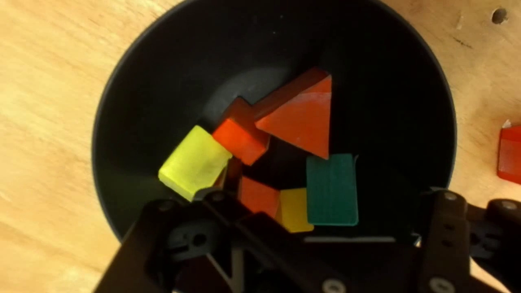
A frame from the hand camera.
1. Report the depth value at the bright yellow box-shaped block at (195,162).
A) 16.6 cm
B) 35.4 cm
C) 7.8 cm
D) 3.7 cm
A
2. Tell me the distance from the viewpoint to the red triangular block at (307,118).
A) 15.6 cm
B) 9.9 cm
A
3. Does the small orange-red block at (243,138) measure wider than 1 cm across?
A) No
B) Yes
B
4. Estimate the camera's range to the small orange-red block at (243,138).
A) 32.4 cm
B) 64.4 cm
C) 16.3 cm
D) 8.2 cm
C
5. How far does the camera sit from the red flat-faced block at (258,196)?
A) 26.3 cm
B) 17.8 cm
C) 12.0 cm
B
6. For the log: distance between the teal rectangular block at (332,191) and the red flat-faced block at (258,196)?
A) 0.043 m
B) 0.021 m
A
